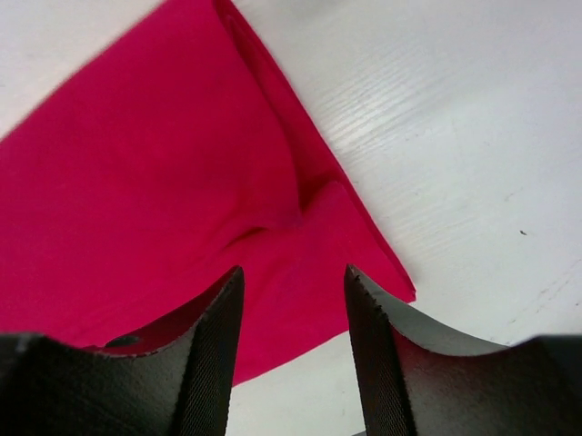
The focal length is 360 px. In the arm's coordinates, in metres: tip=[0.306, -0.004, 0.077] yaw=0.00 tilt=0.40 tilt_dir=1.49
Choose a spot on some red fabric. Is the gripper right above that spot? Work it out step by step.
Red fabric: pixel (175, 165)
Where the gripper would land: (292, 202)
Error right in the picture ≈ -0.065 m
Error up in the picture ≈ 0.022 m
Picture right, in the arm's axes = (cos(yaw), sin(yaw)) = (cos(0.00), sin(0.00)) = (1.000, 0.000)
Picture up, in the arm's axes = (-sin(yaw), cos(yaw)) = (0.000, 1.000)
Move = error right × picture right + error up × picture up = -0.065 × (1.000, 0.000) + 0.022 × (0.000, 1.000) = (-0.065, 0.022) m
New position = tip + move = (0.306, -0.004) + (-0.065, 0.022) = (0.241, 0.018) m
Distance to move = √((-0.065)² + 0.022²) = 0.069 m
Lined up (within 0.02 m)? 0.069 ≥ 0.02, so no
